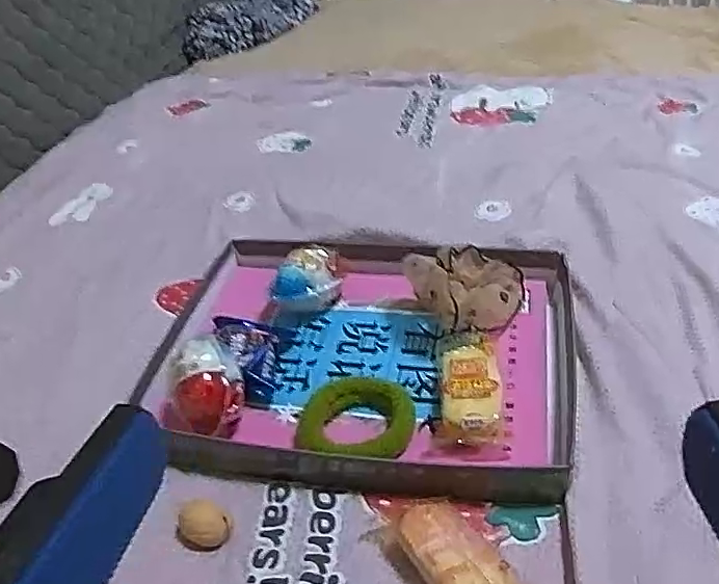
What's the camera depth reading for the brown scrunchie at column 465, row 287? Approximately 48.0 cm.
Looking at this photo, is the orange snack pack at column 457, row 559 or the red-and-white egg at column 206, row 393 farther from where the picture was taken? The red-and-white egg.
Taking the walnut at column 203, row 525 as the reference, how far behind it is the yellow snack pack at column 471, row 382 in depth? Approximately 5.6 cm.
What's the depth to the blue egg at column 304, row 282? Approximately 51.3 cm.
